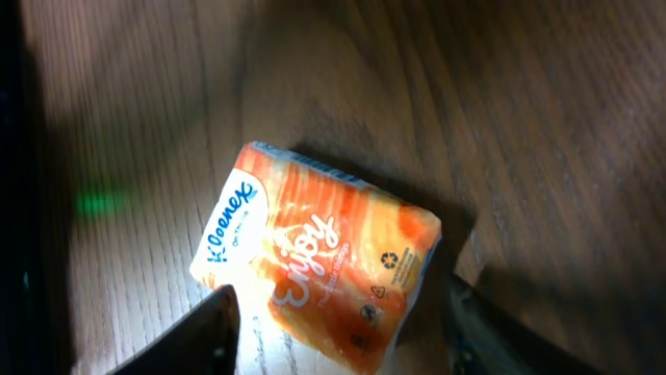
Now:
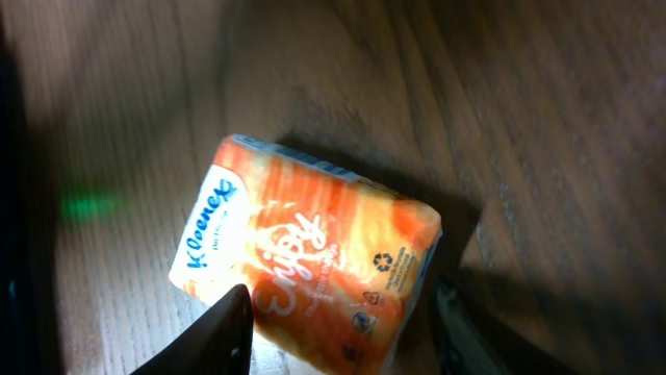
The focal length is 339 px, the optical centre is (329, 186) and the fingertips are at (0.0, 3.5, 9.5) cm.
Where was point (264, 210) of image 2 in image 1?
[282, 212]
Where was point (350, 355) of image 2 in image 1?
[357, 343]
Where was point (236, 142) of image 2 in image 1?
[256, 148]
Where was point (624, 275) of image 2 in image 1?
[598, 279]
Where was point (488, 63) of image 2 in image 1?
[485, 87]
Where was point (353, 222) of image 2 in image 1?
[363, 224]
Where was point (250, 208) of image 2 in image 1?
[269, 209]
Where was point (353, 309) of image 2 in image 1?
[361, 302]
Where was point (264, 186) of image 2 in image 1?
[283, 190]
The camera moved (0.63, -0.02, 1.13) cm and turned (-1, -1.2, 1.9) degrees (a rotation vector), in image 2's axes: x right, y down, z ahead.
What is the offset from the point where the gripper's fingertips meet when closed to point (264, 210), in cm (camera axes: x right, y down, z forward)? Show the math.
In image 1: (282, 212)
Lens distortion: small
With the camera's turn undone = (282, 212) rotated by (1, 1.2, -1.9) degrees = (290, 207)
Disparity in x = 290 - 264 = 26 px
Pixels from centre = 290 - 329 = -39 px
Depth = (focal length · move right - pixels from centre · move ahead) / disparity = (339 · 0.63 - (-39) · 1.13) / 26 = (213.57 - (-44.07)) / 26 = 257.64 / 26 = 9.9 cm
Right of the camera = (x - centre x) · depth / focal length = (264 - 329) · 9.9 / 339 = -1.9 cm
Down from the camera = (y - centre y) · depth / focal length = (210 - 186) · 9.9 / 339 = 0.7 cm
Offset = (right, down, depth) - fingertips = (-1.9, 0.7, 9.9) - (0.0, 3.5, 9.5) = (-1.9, -2.8, 0.4) cm
Between the fingers? no
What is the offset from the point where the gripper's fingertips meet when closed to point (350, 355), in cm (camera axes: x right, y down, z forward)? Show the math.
In image 1: (357, 343)
Lens distortion: small
With the camera's turn undone = (357, 343) rotated by (1, 1.2, -1.9) degrees = (369, 335)
Disparity in y = 335 - 355 = -20 px
Pixels from centre = 335 - 186 = 149 px
Depth = (focal length · move down - pixels from centre · move ahead) / disparity = (339 · (-0.02) - 149 · 1.13) / (-20) = (-6.78 - 168.37) / (-20) = -175.15 / (-20) = 8.8 cm
Right of the camera = (x - centre x) · depth / focal length = (350 - 329) · 8.8 / 339 = 0.5 cm
Down from the camera = (y - centre y) · depth / focal length = (355 - 186) · 8.8 / 339 = 4.4 cm
Offset = (right, down, depth) - fingertips = (0.5, 4.4, 8.8) - (0.0, 3.5, 9.5) = (0.5, 0.9, -0.7) cm
Between the fingers? yes
